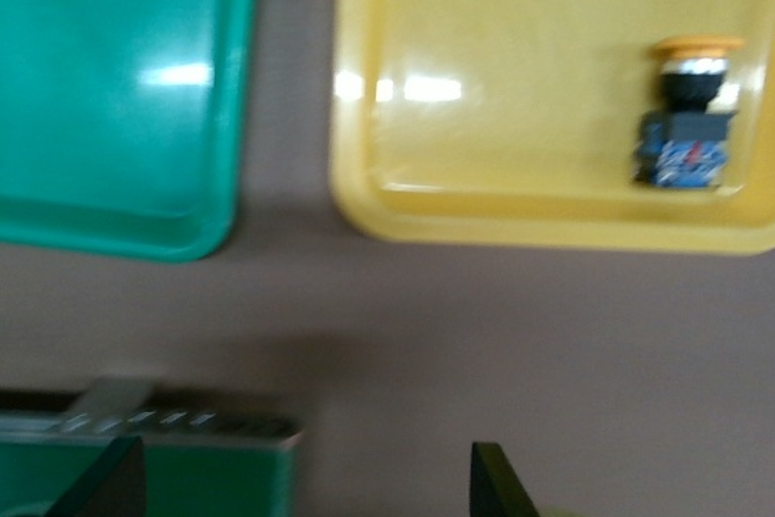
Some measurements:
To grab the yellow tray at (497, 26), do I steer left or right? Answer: right
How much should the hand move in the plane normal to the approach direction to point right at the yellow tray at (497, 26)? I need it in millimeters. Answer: 92 to the right, 165 up
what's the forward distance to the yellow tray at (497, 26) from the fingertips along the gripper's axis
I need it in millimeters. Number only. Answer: 155
